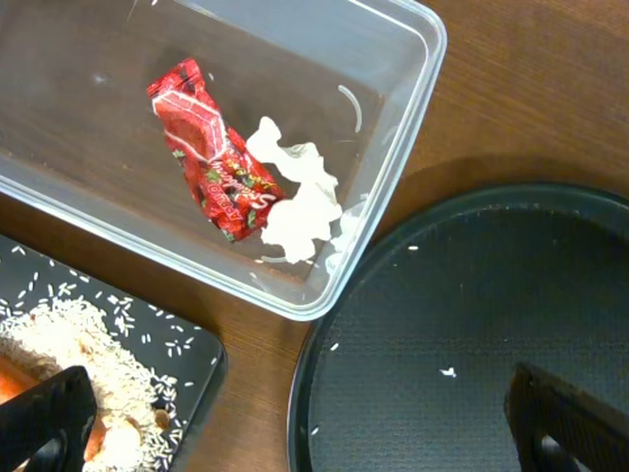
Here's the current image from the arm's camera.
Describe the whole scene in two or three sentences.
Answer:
A clear plastic tub holding a red wrapper and a crumpled white tissue sits on a brown wooden surface. To the right is a round black tray with a few small white bits on it, and at the lower left is a black tray with scattered white rice-like grains and an orange object. Dark gripper fingers show at the bottom corners.
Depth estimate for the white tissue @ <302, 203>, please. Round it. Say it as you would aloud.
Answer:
twenty-nine centimetres
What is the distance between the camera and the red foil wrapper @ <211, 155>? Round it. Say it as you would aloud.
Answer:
thirty-one centimetres
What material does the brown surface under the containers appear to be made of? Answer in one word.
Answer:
Wood
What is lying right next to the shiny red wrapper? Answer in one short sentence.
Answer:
A crumpled white tissue is lying next to the red wrapper.
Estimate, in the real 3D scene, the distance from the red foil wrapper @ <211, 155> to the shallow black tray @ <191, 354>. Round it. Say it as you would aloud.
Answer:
fifteen centimetres
